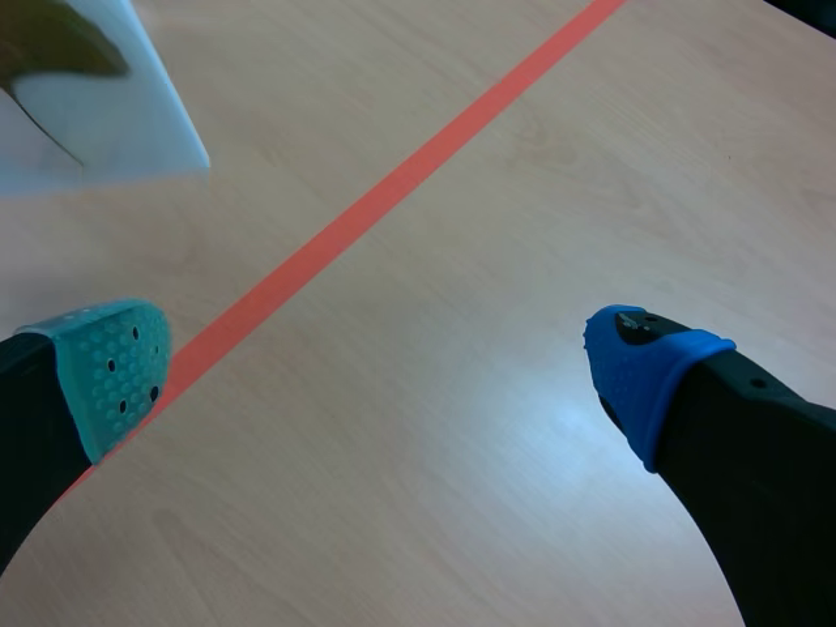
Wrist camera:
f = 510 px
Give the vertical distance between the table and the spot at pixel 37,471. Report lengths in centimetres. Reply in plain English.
Measured up from the table, the spot at pixel 37,471 is at 18.4 centimeters.
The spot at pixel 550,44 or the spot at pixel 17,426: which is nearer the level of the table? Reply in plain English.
The one that's lower is the spot at pixel 550,44.
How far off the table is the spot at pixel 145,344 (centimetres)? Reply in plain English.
Relative to the table, the height of the spot at pixel 145,344 is 17.2 centimeters.
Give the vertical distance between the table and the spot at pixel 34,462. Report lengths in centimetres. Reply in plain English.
Relative to the table, the height of the spot at pixel 34,462 is 18.6 centimeters.
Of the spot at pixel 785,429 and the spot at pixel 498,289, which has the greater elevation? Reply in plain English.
The one that's higher is the spot at pixel 785,429.
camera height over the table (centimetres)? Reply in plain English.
The lens's height over the table is 27.9 centimeters.
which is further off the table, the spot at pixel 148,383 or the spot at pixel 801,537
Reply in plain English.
The one that's higher is the spot at pixel 801,537.
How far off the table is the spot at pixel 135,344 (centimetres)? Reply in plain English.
Measured up from the table, the spot at pixel 135,344 is at 17.5 centimeters.
